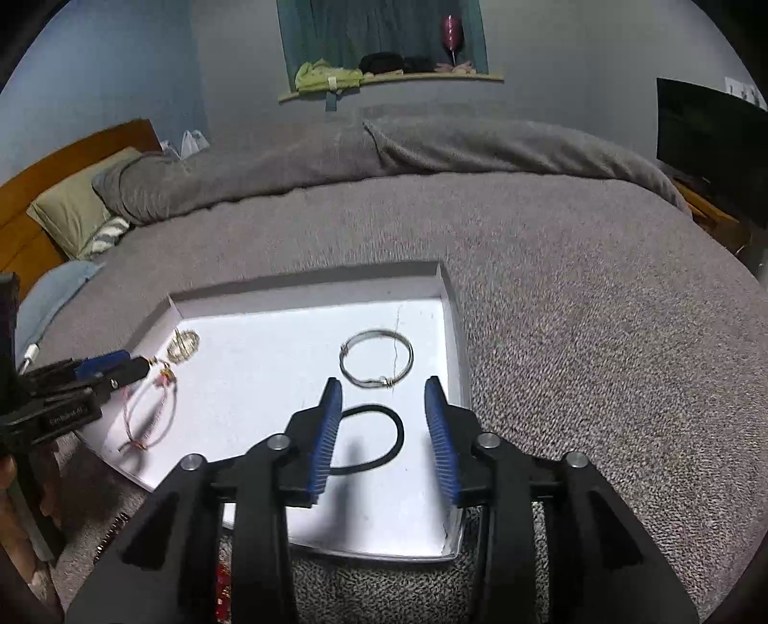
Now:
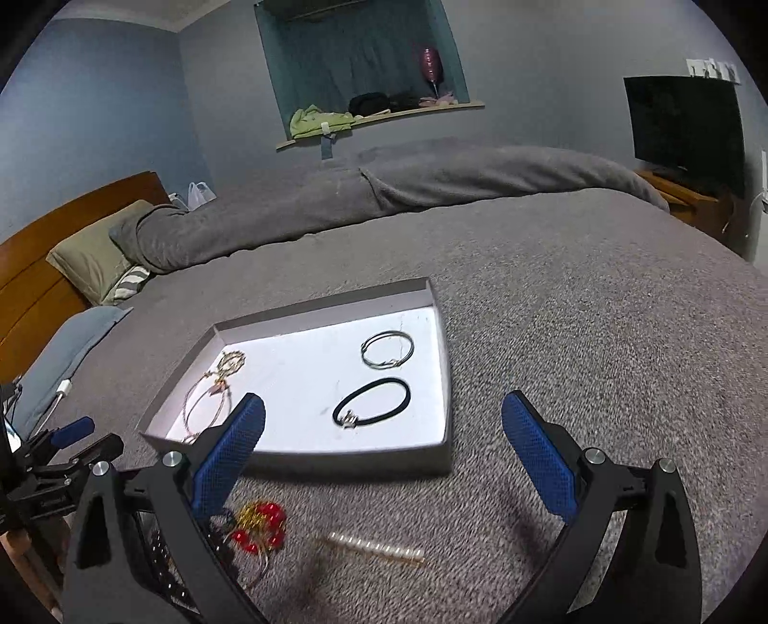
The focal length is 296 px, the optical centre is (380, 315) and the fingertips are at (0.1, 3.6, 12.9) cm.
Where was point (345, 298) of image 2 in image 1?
[331, 275]
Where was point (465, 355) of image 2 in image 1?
[484, 382]
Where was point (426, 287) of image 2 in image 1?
[437, 274]
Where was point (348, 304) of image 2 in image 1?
[332, 283]
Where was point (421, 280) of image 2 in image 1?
[431, 263]
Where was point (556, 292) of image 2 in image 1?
[598, 301]
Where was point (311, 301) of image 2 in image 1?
[289, 275]
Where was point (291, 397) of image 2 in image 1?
[245, 406]
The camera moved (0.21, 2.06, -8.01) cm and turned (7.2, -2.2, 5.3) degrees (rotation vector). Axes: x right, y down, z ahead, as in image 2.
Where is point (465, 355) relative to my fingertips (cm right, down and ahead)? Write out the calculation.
Same point in image 1: (484, 382)
Lens distortion: small
Corrected for the turn = (484, 382) rotated by (-7.2, 2.2, -5.3) degrees = (509, 413)
Shift in y = 413 − 355 = 58 px
Pixels from centre = 413 − 315 = 98 px
Depth = (focal length × move down − pixels from centre × move ahead) / shift = (296 × 2.06 − 98 × (-8.01)) / 58 = (609.76 − (-784.98)) / 58 = 1394.74 / 58 = 24.0 cm
Right of the camera ≈ 7.2 cm
Down from the camera ≈ 3.4 cm
Offset = (right, down, depth) − fingertips = (7.2, 3.4, 24.0) − (0.1, 3.6, 12.9) = (7.1, -0.2, 11.1) cm
Between the fingers? no
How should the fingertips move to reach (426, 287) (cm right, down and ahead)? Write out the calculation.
Same point in image 1: (437, 274)
Lens distortion: small
Corrected for the turn = (437, 274) rotated by (-7.2, 2.2, -5.3) degrees = (446, 306)
Shift in x = 446 − 426 = 20 px
Pixels from centre = 446 − 380 = 66 px
Depth = (focal length × move right − pixels from centre × move ahead) / shift = (296 × 0.21 − 66 × (-8.01)) / 20 = (62.16 − (-528.66)) / 20 = 590.82 / 20 = 29.5 cm
Right of the camera = (x − centre x) × depth / focal length = (426 − 380) × 29.5 / 296 = 4.6 cm
Down from the camera = (y − centre y) × depth / focal length = (287 − 315) × 29.5 / 296 = -2.8 cm
Offset = (right, down, depth) − fingertips = (4.6, -2.8, 29.5) − (0.1, 3.6, 12.9) = (4.5, -6.4, 16.6) cm
Between the fingers? no
